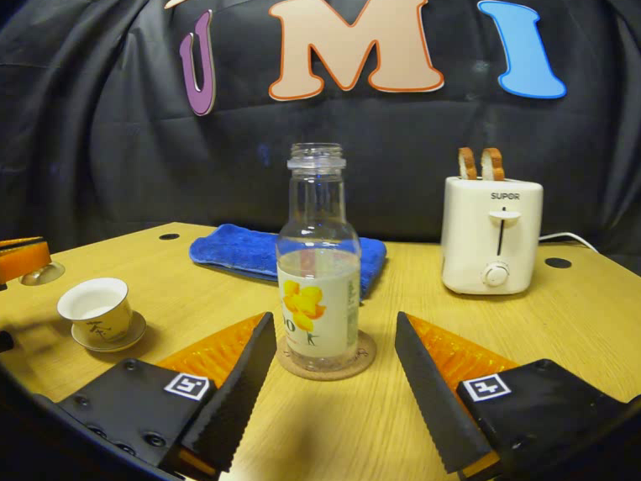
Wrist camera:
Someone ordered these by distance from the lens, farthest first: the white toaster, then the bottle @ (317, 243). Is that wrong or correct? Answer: correct
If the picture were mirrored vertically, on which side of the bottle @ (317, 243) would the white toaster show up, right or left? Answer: right
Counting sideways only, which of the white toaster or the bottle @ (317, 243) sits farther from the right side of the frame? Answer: the bottle
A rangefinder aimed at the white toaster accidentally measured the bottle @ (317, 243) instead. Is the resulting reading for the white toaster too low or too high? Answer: too low
